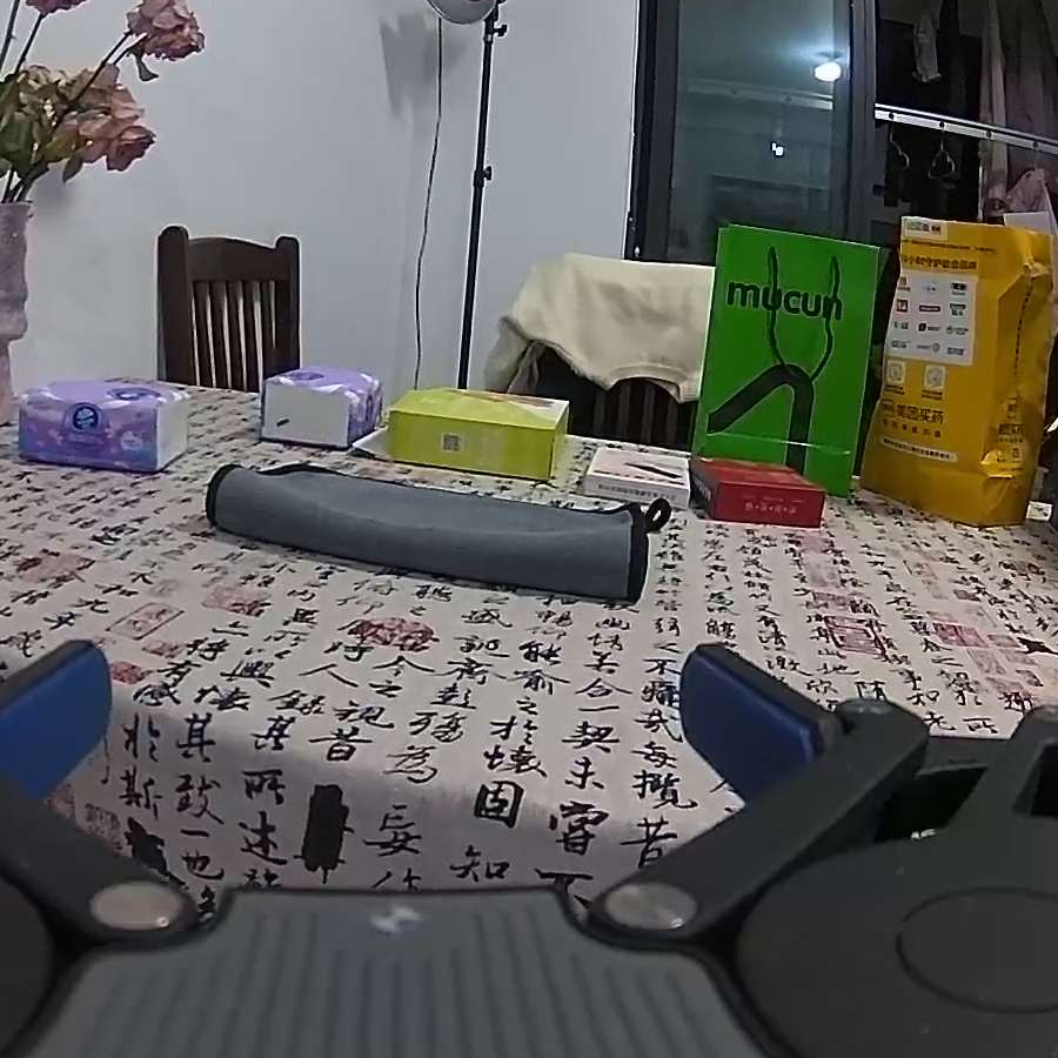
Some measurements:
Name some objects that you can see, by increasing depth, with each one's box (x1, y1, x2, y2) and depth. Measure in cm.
1. gray rolled fabric pouch: [206, 464, 669, 602], 51.5 cm
2. purple tissue pack: [18, 380, 190, 473], 71.5 cm
3. red small box: [689, 457, 825, 528], 71.9 cm
4. yellow plastic bag: [861, 217, 1054, 525], 75.9 cm
5. white flat box: [582, 443, 690, 510], 77.5 cm
6. yellow-green tissue box: [387, 388, 569, 481], 81.8 cm
7. green paper bag: [694, 226, 880, 496], 83.9 cm
8. purple tissue pack: [260, 367, 383, 448], 87.9 cm
9. dark wooden chair: [158, 226, 300, 391], 149.1 cm
10. dark wooden chair: [535, 349, 696, 449], 173.2 cm

